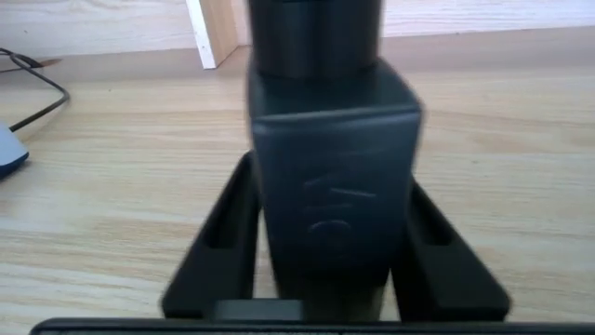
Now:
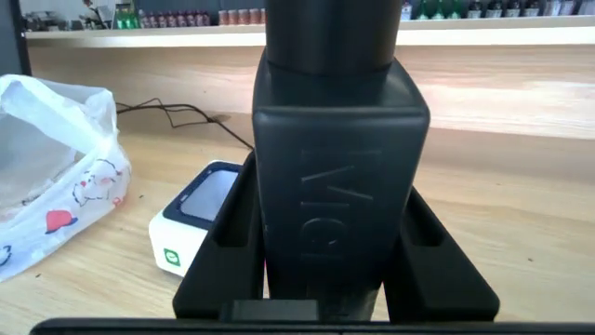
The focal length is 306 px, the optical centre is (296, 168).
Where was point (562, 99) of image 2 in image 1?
out of view
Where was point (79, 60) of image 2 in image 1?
out of view
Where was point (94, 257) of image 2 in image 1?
out of view
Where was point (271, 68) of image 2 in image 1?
on the gripper
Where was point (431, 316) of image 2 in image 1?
on the gripper
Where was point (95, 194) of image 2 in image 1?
out of view
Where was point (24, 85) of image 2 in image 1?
out of view
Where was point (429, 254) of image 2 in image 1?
on the gripper
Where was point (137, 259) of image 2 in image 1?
out of view
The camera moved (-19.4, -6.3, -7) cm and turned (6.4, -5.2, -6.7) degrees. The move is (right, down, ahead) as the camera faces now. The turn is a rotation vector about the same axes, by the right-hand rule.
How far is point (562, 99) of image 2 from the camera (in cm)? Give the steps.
Same point in image 1: out of view, so can't triangulate
Depth by eye ≈ 44.9 cm
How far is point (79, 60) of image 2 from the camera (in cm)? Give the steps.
Same point in image 1: out of view, so can't triangulate
Depth by eye ≈ 70.5 cm
